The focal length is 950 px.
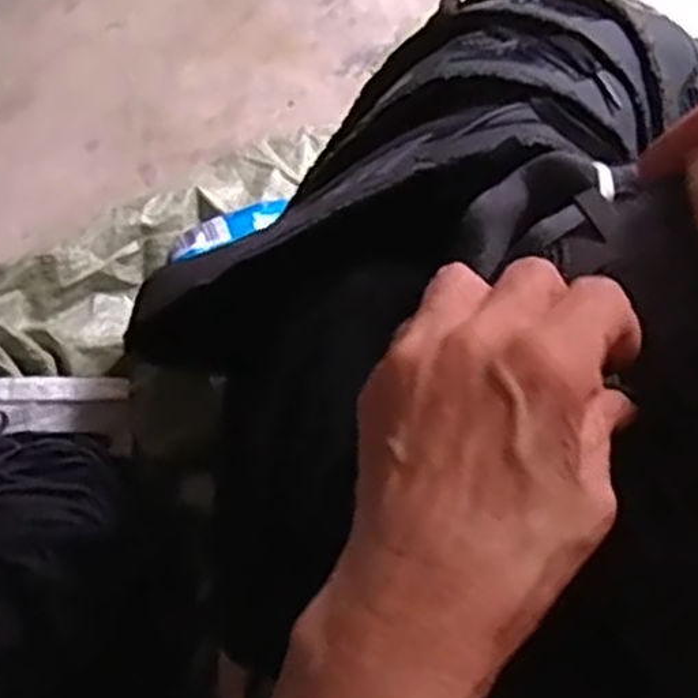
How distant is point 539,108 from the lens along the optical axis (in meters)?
0.417

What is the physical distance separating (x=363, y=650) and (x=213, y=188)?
2.461 feet

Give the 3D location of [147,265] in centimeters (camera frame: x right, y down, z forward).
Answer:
(-18.7, -7.9, 90.6)

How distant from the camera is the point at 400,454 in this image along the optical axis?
0.850 ft

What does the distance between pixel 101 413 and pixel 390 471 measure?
0.657 metres

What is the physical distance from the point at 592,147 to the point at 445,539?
229 millimetres

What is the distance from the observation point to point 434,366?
10.42 inches

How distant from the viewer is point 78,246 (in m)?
0.875

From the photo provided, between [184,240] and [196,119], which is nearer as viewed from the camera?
[184,240]

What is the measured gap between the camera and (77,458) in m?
0.794

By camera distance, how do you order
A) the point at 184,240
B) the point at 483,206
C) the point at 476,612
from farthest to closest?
the point at 184,240 → the point at 483,206 → the point at 476,612

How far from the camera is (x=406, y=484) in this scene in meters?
0.254

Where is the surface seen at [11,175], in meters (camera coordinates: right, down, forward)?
(-0.373, -0.193, 1.084)

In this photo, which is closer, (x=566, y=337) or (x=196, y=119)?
(x=566, y=337)

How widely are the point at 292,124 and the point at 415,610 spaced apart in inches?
35.67

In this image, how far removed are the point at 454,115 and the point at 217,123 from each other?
0.686m

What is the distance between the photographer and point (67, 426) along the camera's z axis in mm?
864

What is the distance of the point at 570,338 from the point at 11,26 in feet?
3.596

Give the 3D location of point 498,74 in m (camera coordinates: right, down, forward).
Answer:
(0.068, -0.125, 0.426)

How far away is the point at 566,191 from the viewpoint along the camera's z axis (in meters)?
0.379

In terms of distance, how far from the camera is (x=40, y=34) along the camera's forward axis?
116.3 centimetres

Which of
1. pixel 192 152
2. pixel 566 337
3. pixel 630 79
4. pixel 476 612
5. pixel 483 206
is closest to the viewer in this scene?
pixel 476 612

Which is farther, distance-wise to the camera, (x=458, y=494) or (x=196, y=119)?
(x=196, y=119)
